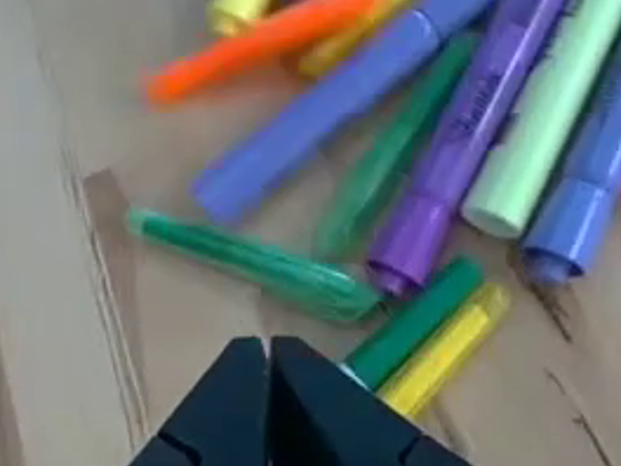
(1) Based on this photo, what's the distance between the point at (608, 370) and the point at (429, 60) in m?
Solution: In the real scene, the point at (608, 370) and the point at (429, 60) are separated by 0.108 m, point to point.
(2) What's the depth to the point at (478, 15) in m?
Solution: Seen from the camera, the point at (478, 15) lies at a depth of 0.251 m.
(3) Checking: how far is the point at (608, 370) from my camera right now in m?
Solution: The depth at the point at (608, 370) is 0.223 m.
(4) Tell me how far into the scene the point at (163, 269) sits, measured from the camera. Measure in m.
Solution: Seen from the camera, the point at (163, 269) lies at a depth of 0.249 m.
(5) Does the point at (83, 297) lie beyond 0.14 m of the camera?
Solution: yes
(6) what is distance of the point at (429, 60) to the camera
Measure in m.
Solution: In camera coordinates, the point at (429, 60) has a depth of 0.255 m.
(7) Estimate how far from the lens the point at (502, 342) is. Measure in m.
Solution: In camera coordinates, the point at (502, 342) has a depth of 0.228 m.
